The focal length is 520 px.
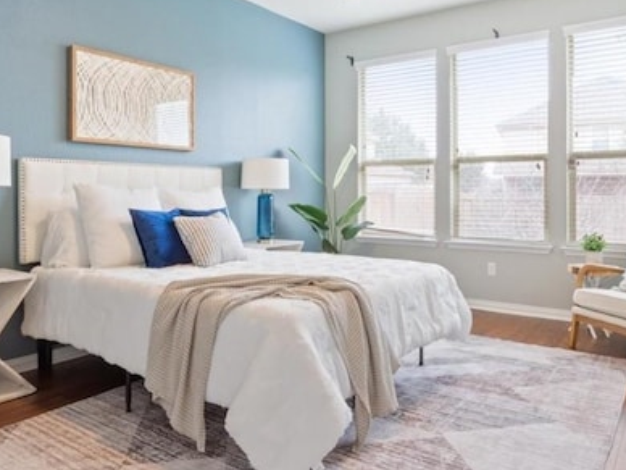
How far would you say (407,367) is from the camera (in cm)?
335

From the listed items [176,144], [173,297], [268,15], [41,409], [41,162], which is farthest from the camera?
[268,15]

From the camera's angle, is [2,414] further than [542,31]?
No

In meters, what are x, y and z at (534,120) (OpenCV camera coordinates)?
(2.02, -1.04, 4.58)

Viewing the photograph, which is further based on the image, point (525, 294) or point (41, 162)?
point (525, 294)

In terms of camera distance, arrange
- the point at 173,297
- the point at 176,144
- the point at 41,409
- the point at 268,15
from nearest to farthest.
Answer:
the point at 173,297
the point at 41,409
the point at 176,144
the point at 268,15

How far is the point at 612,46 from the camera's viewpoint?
13.5ft

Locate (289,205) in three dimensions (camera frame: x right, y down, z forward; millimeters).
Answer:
(-236, -308, 5385)

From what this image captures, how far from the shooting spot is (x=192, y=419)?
220cm

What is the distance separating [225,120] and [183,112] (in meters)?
0.51

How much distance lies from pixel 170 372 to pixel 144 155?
222 centimetres

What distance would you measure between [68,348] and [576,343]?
11.8 feet

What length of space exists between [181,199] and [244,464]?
212 centimetres

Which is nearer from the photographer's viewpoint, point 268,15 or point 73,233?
point 73,233

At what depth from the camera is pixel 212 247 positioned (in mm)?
3362

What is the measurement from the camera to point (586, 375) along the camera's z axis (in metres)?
3.16

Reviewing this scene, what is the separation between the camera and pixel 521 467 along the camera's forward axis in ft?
7.07

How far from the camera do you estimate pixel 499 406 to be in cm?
275

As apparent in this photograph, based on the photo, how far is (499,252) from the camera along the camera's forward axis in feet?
15.8

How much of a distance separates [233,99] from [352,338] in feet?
10.4

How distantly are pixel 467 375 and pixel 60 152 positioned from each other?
3006 millimetres

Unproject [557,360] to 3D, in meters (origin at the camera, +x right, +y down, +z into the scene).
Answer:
(1.61, 0.82, 3.42)

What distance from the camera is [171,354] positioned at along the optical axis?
2300mm
